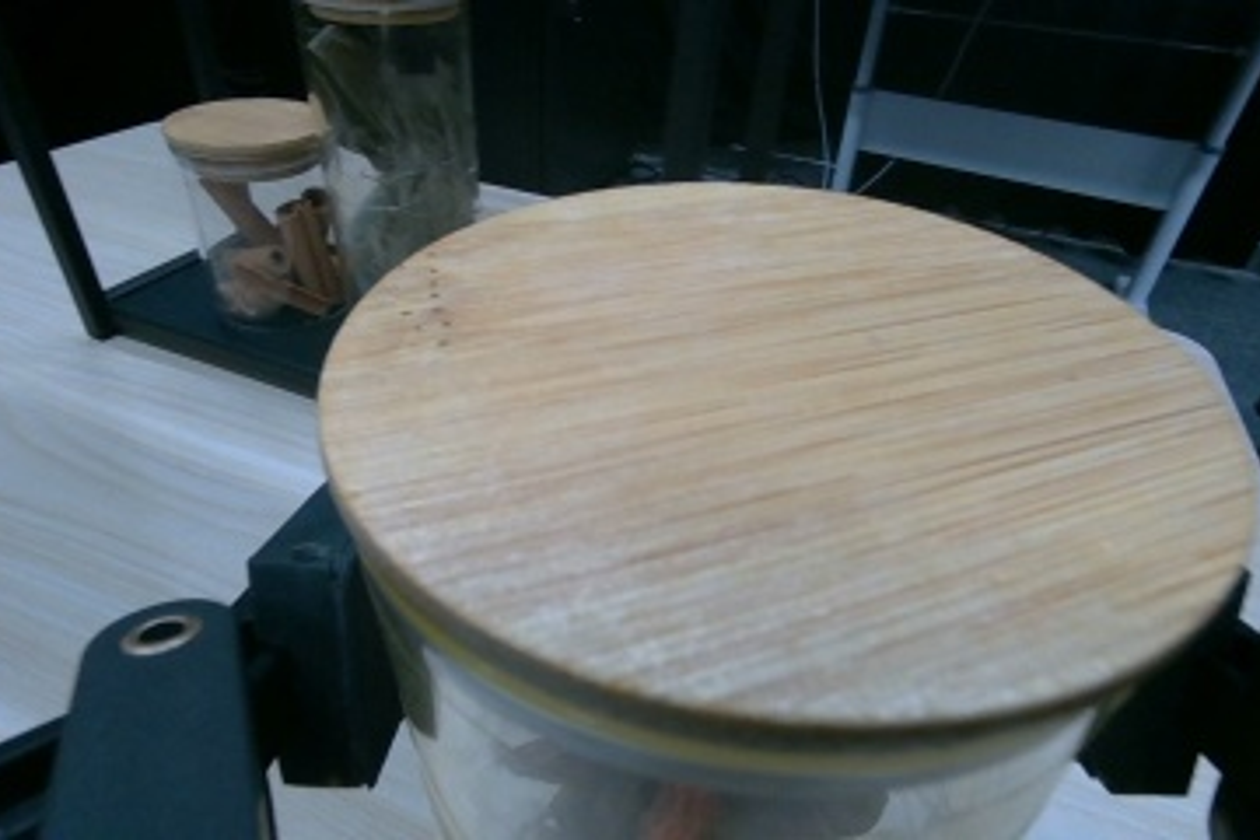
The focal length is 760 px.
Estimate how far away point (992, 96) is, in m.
1.823
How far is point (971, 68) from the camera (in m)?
1.802
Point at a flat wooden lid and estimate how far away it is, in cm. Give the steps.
Pixel: (789, 449)
Edge pixels: (325, 440), (1251, 481)
Apparent size = sqrt((1251 - 325)^2 + (481 - 440)^2) = 927 px
Real size ≈ 7.9 cm
Distance from the camera = focal length * real size / apparent size = 760 * 7.9 / 927 = 6.5 cm
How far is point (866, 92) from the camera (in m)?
1.805
